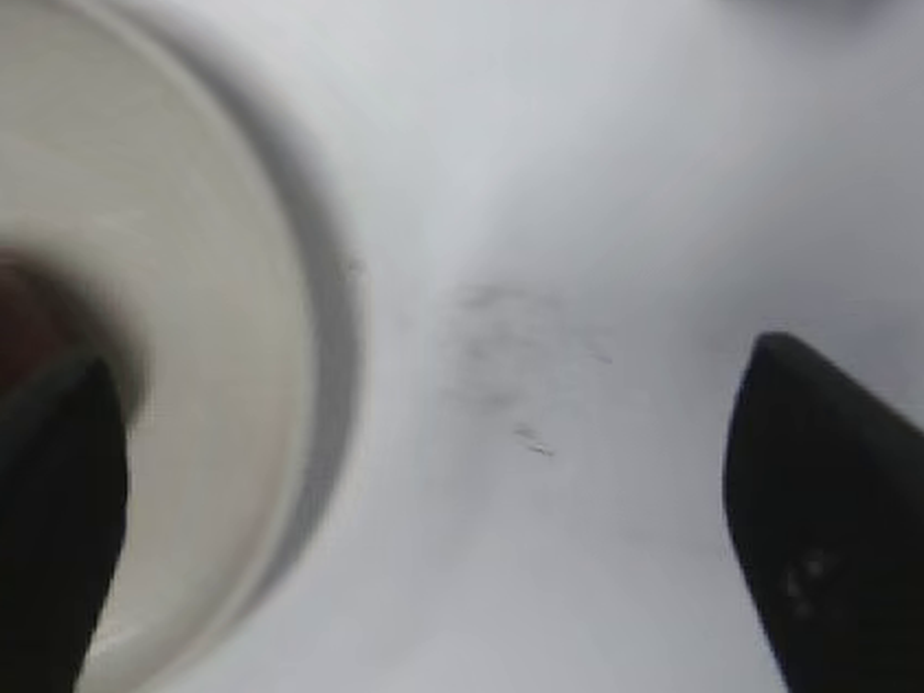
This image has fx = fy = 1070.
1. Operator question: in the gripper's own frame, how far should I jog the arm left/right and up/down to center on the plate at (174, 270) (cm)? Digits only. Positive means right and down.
(-6.1, 5.2)
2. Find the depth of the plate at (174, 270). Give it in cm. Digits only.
26.7
